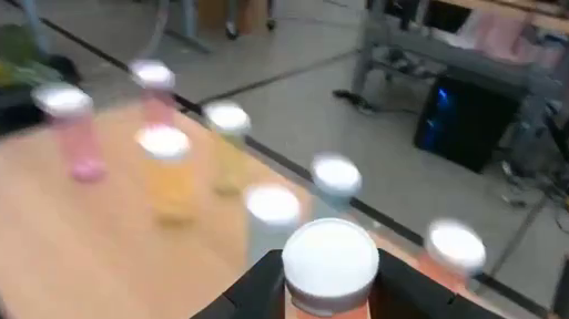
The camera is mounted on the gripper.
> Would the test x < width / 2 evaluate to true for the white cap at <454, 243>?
no
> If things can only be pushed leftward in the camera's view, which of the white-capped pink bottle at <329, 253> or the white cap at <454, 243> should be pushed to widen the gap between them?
the white-capped pink bottle
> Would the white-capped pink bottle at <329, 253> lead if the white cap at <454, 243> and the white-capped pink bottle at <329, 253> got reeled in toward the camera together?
yes
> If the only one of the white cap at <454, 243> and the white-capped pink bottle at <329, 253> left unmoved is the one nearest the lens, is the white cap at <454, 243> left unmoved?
no
